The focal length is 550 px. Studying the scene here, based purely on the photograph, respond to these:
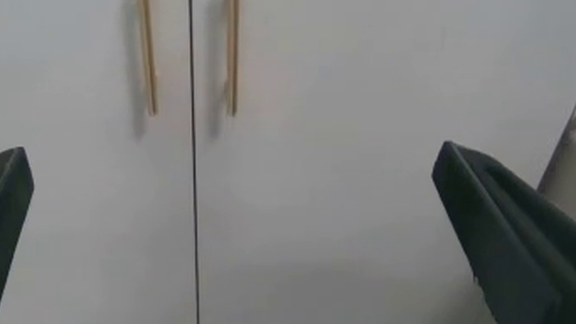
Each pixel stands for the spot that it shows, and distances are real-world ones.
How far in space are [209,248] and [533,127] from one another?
0.389 metres

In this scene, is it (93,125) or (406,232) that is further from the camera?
(406,232)

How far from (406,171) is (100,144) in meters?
0.344

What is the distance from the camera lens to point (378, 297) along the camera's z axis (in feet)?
2.589

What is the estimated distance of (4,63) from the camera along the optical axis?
0.514m

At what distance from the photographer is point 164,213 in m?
0.656

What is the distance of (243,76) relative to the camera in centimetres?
55.7

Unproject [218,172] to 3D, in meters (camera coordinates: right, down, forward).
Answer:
(-0.081, 0.012, 0.629)

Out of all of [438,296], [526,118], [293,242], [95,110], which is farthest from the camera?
[438,296]

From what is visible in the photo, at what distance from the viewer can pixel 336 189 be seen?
66.1 cm

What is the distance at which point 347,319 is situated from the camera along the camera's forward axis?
32.20 inches

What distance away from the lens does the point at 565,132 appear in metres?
0.661

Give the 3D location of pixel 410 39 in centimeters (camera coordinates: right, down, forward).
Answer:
(11.1, -11.5, 55.5)

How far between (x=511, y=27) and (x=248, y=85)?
0.816 feet

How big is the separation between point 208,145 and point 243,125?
0.150ft

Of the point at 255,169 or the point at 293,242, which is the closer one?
the point at 255,169

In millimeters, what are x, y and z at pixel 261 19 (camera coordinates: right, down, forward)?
(-27, -132, 523)

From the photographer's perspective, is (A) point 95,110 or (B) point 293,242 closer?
(A) point 95,110

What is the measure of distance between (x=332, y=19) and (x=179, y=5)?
142 mm

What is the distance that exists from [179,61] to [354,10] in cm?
16.9

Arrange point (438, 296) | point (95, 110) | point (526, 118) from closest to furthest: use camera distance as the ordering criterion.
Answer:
1. point (95, 110)
2. point (526, 118)
3. point (438, 296)

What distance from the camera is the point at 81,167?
0.601m

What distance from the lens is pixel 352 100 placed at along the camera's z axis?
0.590m
